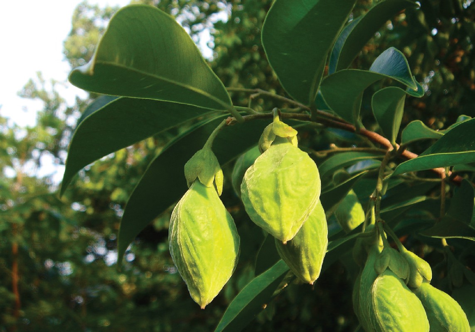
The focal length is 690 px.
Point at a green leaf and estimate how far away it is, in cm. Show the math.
Pixel: (150, 62)
Endpoints: (98, 46), (229, 96)
Span in the image = sqrt((229 - 98)^2 + (96 - 46)^2) = 140 px
Physical span ≈ 3.7 cm
Distance = focal length * physical span / span in the image = 690 * 3.7 / 140 = 18.2 cm
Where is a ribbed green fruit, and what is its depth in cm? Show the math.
Pixel: (203, 242)
Endpoints: (197, 180), (207, 303)
Span in the image = sqrt((207 - 197)^2 + (303 - 180)^2) = 123 px
Physical span ≈ 3.1 cm
Distance = focal length * physical span / span in the image = 690 * 3.1 / 123 = 17.4 cm
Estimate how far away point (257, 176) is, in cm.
17.0
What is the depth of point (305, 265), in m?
0.175
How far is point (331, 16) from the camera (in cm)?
19.4
